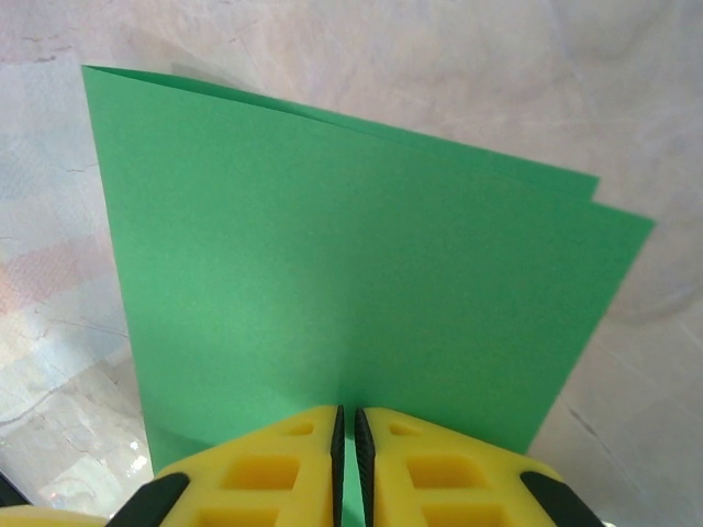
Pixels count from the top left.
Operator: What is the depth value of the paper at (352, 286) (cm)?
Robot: 7.8 cm
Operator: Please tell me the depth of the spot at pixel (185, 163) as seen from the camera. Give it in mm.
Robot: 86 mm
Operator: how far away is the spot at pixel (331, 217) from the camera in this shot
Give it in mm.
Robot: 74 mm
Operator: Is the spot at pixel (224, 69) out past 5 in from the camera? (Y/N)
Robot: N
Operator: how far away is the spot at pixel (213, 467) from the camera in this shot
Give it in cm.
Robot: 6.5 cm
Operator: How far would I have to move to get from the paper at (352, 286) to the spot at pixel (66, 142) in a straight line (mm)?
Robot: 91 mm
